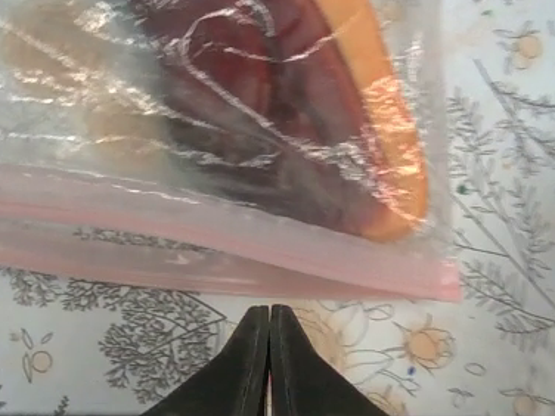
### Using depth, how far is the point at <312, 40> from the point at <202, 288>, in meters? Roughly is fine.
0.10 m

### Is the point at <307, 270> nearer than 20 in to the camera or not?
Yes

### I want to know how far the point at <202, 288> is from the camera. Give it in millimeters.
216 mm

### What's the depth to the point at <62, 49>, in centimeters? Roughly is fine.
22 cm

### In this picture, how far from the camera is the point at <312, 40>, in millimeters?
205 mm

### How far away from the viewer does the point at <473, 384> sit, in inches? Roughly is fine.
9 in

